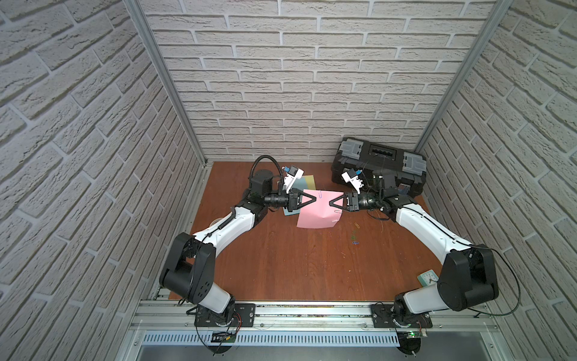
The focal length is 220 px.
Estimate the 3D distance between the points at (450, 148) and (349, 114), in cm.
46.8
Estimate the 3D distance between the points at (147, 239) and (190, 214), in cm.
24.6
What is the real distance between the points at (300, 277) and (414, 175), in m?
0.636
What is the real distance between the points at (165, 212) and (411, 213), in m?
0.925
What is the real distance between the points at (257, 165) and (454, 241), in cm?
52.5
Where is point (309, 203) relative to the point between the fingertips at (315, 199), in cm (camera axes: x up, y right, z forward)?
-1.3, -2.1, 0.0
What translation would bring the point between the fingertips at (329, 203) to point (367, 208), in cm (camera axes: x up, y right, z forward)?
-1.0, 11.6, -5.4
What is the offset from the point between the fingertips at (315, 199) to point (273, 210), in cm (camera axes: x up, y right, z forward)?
-3.7, -14.8, -0.2
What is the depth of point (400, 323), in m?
0.733
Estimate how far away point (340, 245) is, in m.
0.924
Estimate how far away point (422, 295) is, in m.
0.583
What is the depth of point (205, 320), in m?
0.742
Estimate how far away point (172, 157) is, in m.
0.968
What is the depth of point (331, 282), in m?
0.828
